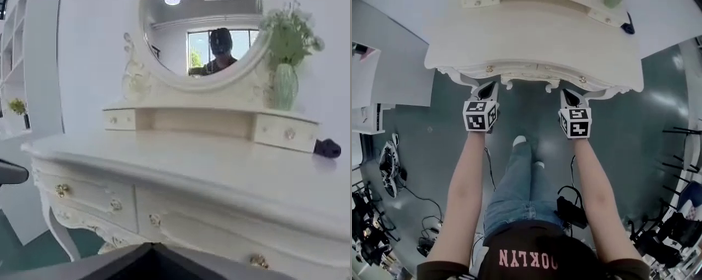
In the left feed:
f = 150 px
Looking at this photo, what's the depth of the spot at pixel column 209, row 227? 17.4 centimeters
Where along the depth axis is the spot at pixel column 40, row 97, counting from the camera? 75.1 centimeters
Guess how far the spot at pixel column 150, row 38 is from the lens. 57.2 centimeters
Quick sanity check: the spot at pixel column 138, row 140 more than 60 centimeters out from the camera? no
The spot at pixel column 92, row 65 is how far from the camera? 69.6 centimeters
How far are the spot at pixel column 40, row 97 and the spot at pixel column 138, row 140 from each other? 91.2 centimeters
